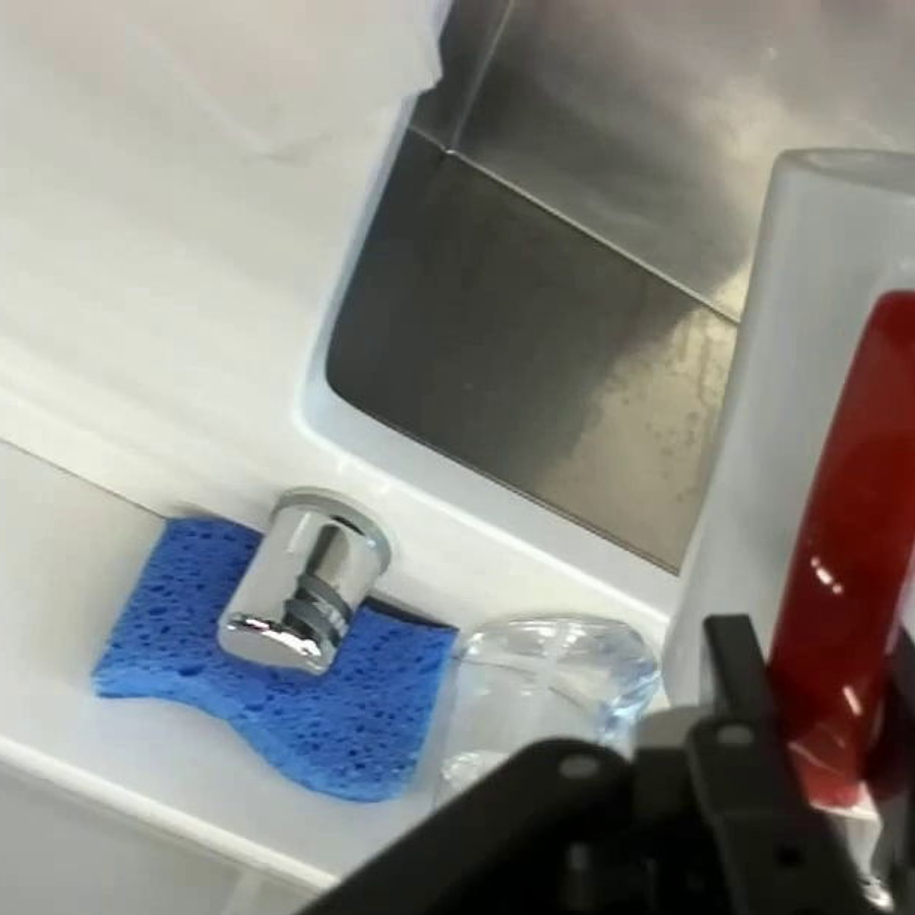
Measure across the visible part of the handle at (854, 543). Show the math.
Physical size ~ 1.6 cm
Opposite edges: (800, 528), (914, 560)
Size in pixels = sqrt((914 - 800)**2 + (560 - 528)**2) = 118 px
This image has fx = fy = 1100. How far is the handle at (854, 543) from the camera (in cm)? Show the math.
Depth = focal length * physical size / size in pixels = 1100 * 1.6 / 118 = 14.9 cm
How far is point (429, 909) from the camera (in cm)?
9.6
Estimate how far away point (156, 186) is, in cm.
29.5
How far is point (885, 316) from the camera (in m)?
0.14
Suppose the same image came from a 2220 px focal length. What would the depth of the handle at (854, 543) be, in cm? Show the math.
Depth = focal length * physical size / size in pixels = 2220 * 1.6 / 118 = 30.1 cm
